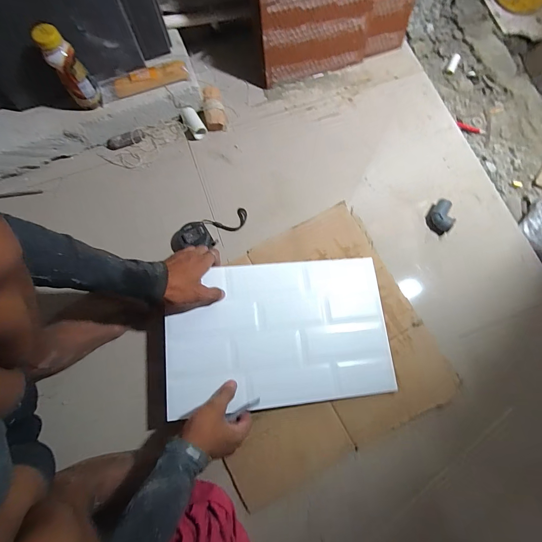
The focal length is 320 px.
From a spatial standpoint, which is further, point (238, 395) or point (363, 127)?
point (363, 127)

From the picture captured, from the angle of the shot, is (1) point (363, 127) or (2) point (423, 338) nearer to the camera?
(2) point (423, 338)

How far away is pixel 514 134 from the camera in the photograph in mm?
795

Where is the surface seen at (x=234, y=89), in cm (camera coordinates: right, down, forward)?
(-9.0, -44.5, 77.9)

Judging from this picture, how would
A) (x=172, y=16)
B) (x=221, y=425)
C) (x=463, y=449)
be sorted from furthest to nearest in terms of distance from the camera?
(x=172, y=16)
(x=463, y=449)
(x=221, y=425)

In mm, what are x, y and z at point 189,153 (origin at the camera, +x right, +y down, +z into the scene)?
(-188, -273, 738)

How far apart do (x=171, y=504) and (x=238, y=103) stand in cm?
78.6

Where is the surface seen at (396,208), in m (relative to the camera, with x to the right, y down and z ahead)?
(0.270, -0.135, 0.683)

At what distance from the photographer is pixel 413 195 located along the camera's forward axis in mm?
686

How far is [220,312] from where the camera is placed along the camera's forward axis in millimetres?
577

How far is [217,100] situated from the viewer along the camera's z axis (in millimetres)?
732

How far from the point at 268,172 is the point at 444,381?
0.556 m

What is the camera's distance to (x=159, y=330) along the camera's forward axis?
613 mm

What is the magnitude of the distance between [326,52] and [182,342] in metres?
0.729

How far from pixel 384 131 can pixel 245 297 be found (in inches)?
19.90

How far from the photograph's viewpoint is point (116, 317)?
59.1 centimetres

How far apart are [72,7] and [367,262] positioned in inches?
26.84

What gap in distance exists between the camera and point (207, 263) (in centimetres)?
54.9

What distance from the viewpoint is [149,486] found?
1.332 ft

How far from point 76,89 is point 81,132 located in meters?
0.083

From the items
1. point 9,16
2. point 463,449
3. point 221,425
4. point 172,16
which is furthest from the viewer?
point 172,16

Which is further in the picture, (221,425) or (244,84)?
(244,84)

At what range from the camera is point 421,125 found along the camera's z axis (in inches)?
29.24
